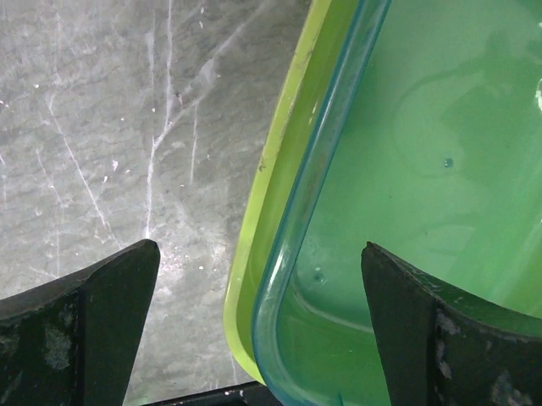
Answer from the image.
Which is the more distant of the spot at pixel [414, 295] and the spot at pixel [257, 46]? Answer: The spot at pixel [257, 46].
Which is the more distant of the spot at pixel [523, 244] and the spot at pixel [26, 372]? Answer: The spot at pixel [523, 244].
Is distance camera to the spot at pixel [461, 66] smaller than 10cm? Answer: No.
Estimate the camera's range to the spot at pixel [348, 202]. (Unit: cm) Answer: 29.1cm.
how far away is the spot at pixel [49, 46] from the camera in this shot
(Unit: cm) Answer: 24.4cm.
